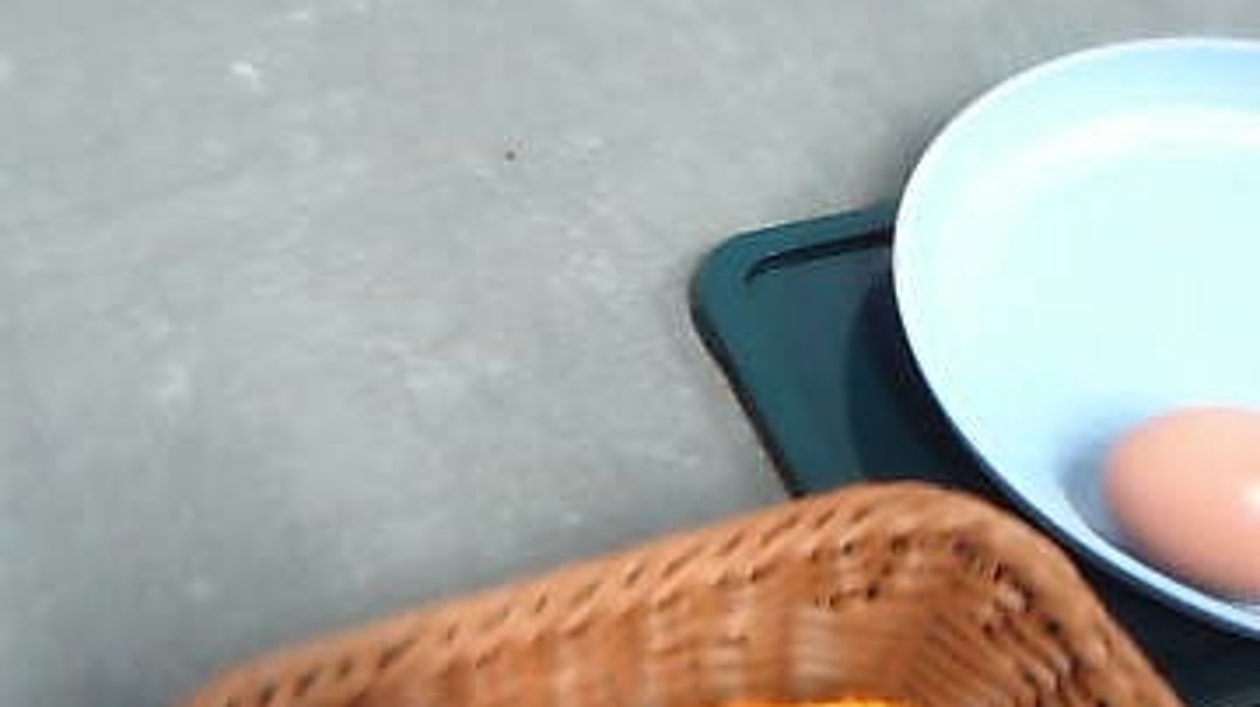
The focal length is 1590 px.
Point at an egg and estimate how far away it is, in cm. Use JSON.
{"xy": [1230, 495], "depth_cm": 37.3}
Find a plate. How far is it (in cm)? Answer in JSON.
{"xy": [1153, 229], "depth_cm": 47.0}
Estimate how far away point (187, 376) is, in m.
0.44
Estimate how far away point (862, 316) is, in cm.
45.0
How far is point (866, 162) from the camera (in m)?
0.49
